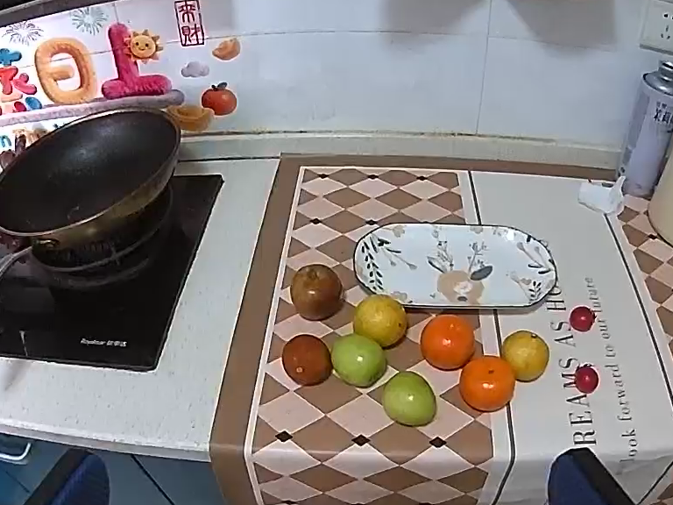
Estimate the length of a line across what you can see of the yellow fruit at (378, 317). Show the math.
Physical size ≈ 6.3 cm
Endpoints: (357, 307), (406, 331)
Apparent size = √((406 - 357)² + (331 - 307)²) = 55 px
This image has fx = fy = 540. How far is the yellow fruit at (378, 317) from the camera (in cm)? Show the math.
Distance = focal length × physical size / apparent size = 540 × 6.3 / 55 = 61.9 cm
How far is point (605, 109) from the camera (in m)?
0.815
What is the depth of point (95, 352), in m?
0.657
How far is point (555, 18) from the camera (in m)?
0.710
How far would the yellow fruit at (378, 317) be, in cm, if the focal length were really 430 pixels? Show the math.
Distance = focal length × physical size / apparent size = 430 × 6.3 / 55 = 49.3 cm
